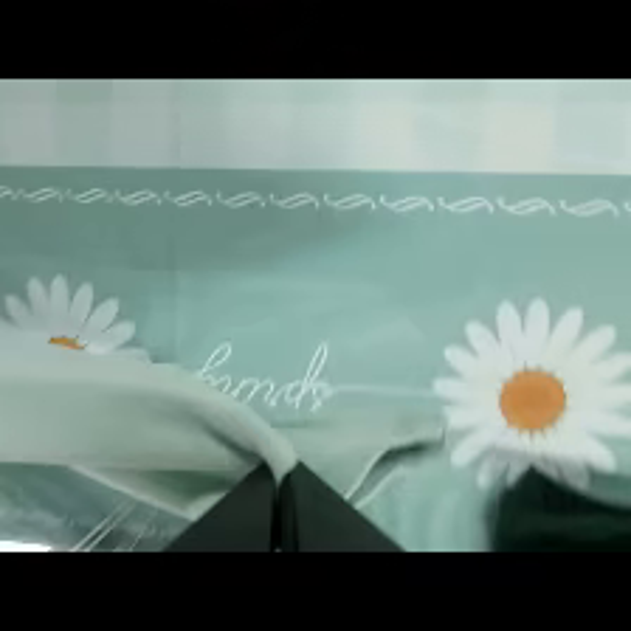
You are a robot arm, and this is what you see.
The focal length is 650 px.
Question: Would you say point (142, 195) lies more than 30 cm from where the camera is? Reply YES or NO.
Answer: YES

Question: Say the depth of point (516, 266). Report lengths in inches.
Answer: About 15.6 in from the camera.

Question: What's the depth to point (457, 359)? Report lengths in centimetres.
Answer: Somewhere near 40.9 cm.

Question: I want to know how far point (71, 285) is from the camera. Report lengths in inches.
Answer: Its depth is about 17.8 in.

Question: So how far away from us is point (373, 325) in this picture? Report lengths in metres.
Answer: Around 0.416 m.

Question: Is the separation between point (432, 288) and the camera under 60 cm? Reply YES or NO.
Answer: YES

